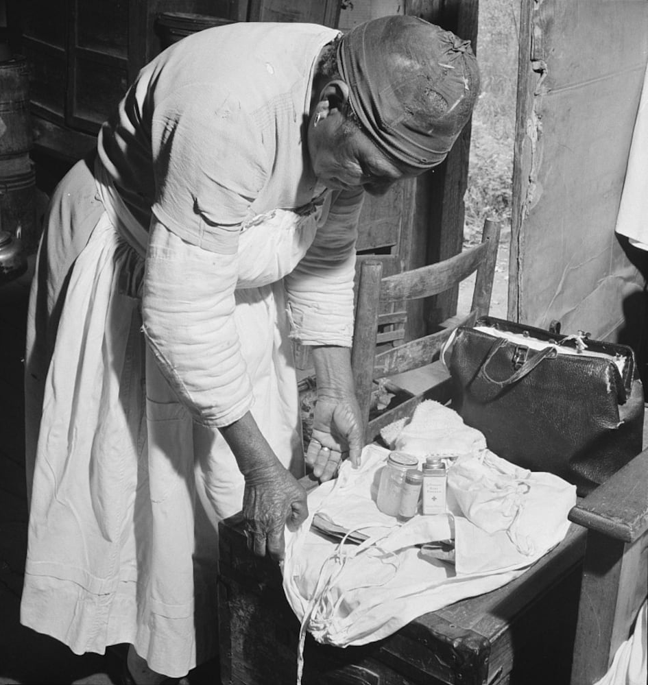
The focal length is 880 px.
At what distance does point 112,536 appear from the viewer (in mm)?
2234

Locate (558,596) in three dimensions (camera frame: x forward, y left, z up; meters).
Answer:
(1.99, -0.53, -0.58)

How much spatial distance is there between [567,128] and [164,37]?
184 cm

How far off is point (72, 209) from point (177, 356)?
1.89 ft

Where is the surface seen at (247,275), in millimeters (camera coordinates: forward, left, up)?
(1974, 173, 150)

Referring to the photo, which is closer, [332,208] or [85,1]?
[332,208]

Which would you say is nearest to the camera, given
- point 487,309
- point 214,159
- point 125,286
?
point 214,159

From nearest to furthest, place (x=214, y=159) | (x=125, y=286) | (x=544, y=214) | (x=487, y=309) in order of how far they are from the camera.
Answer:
(x=214, y=159)
(x=125, y=286)
(x=487, y=309)
(x=544, y=214)

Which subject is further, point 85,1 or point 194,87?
point 85,1

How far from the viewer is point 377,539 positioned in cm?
201

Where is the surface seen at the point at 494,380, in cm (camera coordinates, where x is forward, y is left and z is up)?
(264, -51, -12)

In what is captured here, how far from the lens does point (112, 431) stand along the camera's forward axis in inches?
84.0

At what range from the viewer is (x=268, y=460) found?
191 centimetres

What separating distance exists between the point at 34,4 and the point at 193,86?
4.13 m

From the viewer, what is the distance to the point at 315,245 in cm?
229

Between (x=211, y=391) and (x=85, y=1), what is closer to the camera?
(x=211, y=391)

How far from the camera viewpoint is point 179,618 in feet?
7.43

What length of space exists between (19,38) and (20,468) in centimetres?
306

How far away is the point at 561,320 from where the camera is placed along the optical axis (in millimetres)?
4415

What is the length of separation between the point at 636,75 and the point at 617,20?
48cm

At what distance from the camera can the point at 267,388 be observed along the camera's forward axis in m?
2.30

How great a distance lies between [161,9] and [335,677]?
306 cm

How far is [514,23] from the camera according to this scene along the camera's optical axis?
3.58 metres
